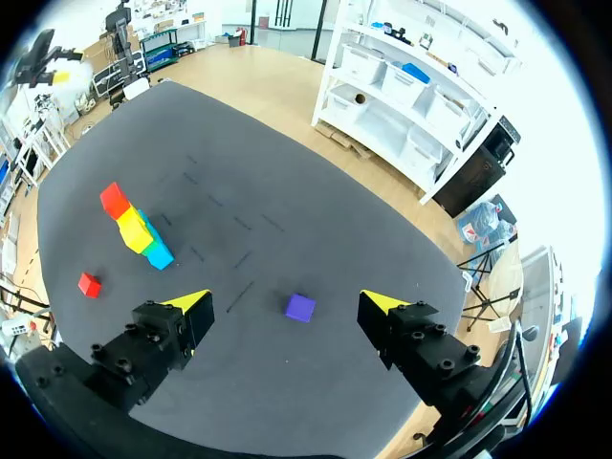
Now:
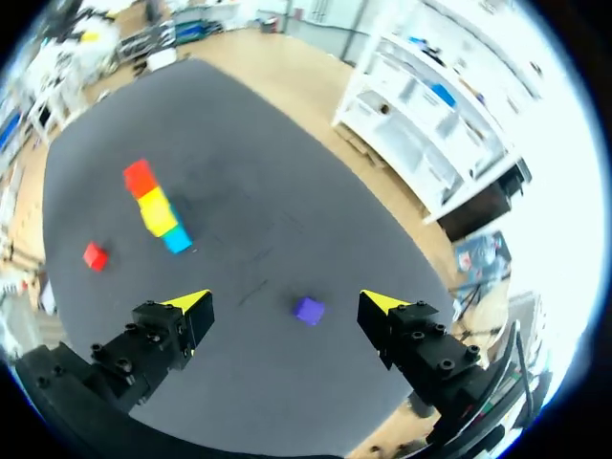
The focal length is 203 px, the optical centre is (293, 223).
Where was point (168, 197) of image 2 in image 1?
[147, 216]
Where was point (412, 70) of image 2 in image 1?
[381, 55]
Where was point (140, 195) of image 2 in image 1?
[117, 215]
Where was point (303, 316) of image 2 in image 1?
[293, 313]
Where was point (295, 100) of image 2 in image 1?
[272, 107]
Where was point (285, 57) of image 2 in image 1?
[255, 67]
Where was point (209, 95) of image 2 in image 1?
[179, 114]
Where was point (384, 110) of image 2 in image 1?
[360, 99]
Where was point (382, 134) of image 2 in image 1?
[363, 124]
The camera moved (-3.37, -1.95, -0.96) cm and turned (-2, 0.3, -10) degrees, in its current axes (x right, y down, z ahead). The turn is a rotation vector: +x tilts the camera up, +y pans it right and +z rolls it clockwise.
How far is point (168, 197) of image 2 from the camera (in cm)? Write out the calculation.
Same point in image 1: (147, 216)
Lens distortion: too large to triangulate
Depth ≈ 29.7 cm
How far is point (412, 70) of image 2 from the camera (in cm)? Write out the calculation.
Same point in image 1: (381, 55)
Lens distortion: too large to triangulate
Depth ≈ 91.7 cm
